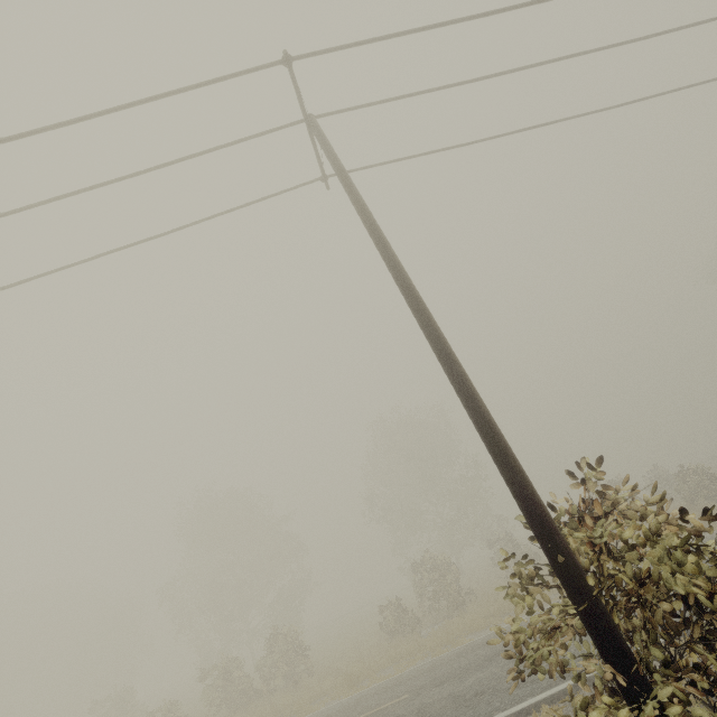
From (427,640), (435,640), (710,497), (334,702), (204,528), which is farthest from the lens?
(204,528)

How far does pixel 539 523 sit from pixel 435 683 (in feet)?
34.4

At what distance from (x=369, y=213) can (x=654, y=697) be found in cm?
687

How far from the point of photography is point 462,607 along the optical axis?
21719mm

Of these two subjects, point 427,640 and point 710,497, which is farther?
point 710,497

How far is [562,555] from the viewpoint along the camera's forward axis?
3.68m

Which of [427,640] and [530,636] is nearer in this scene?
[530,636]

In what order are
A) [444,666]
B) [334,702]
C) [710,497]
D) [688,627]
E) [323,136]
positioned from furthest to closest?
[710,497] > [334,702] > [444,666] > [323,136] > [688,627]

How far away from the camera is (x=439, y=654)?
47.6ft

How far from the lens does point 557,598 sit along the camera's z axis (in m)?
15.4

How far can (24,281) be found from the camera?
7914 millimetres

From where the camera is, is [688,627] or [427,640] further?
[427,640]

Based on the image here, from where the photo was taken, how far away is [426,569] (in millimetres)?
22578

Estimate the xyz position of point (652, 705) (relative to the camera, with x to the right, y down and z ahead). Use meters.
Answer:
(2.30, 2.71, 2.80)

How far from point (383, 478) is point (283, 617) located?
16228 millimetres

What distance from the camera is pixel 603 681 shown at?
14.6 ft
